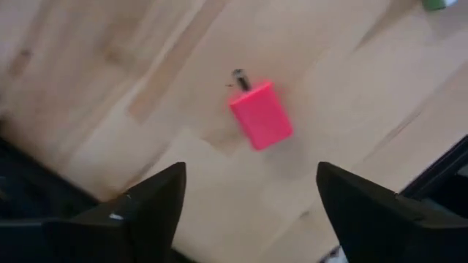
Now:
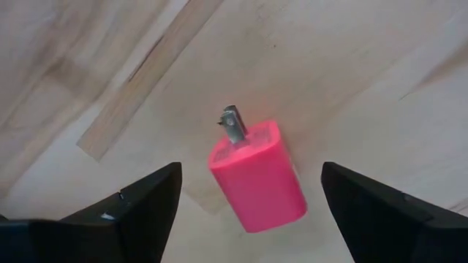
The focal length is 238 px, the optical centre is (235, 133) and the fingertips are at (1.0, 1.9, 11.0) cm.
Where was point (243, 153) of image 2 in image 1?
[251, 93]
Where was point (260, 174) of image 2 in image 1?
[263, 105]
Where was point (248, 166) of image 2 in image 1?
[256, 100]
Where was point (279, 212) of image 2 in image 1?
[277, 131]
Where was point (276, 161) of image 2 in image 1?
[272, 95]
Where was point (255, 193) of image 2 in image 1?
[261, 119]
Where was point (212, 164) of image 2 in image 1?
[230, 102]
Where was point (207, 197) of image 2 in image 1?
[224, 143]
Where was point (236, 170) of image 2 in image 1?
[247, 103]
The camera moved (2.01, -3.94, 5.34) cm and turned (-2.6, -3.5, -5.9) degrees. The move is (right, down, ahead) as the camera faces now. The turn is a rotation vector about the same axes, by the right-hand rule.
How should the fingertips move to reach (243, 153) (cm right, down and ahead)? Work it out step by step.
Match in image 1: (251, 93)
Lens distortion: small
Corrected for the turn = (251, 93) rotated by (2.6, 3.5, 5.9) degrees = (271, 84)
Disparity in y = 84 − 153 = -69 px
Pixels from centre = 84 − 133 = -49 px
Depth = (focal length × move down − pixels from centre × move ahead) / disparity = (238 × (-3.94) − (-49) × 5.34) / (-69) = (-937.72 − (-261.66)) / (-69) = -676.06 / (-69) = 9.8 cm
Right of the camera = (x − centre x) × depth / focal length = (243 − 235) × 9.8 / 238 = 0.3 cm
Down from the camera = (y − centre y) × depth / focal length = (153 − 133) × 9.8 / 238 = 0.8 cm
Offset = (right, down, depth) − fingertips = (0.3, 0.8, 9.8) − (1.0, 1.9, 11.0) = (-0.7, -1.1, -1.2) cm
Would the fingertips close on that exact spot? maybe
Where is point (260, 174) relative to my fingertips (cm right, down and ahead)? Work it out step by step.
Match in image 1: (263, 105)
Lens distortion: small
Corrected for the turn = (263, 105) rotated by (2.6, 3.5, 5.9) degrees = (281, 98)
Disparity in y = 98 − 174 = -76 px
Pixels from centre = 98 − 133 = -35 px
Depth = (focal length × move down − pixels from centre × move ahead) / disparity = (238 × (-3.94) − (-35) × 5.34) / (-76) = (-937.72 − (-186.9)) / (-76) = -750.82 / (-76) = 9.9 cm
Right of the camera = (x − centre x) × depth / focal length = (260 − 235) × 9.9 / 238 = 1.0 cm
Down from the camera = (y − centre y) × depth / focal length = (174 − 133) × 9.9 / 238 = 1.7 cm
Offset = (right, down, depth) − fingertips = (1.0, 1.7, 9.9) − (1.0, 1.9, 11.0) = (0.0, -0.2, -1.1) cm
Would the fingertips close on that exact spot? yes
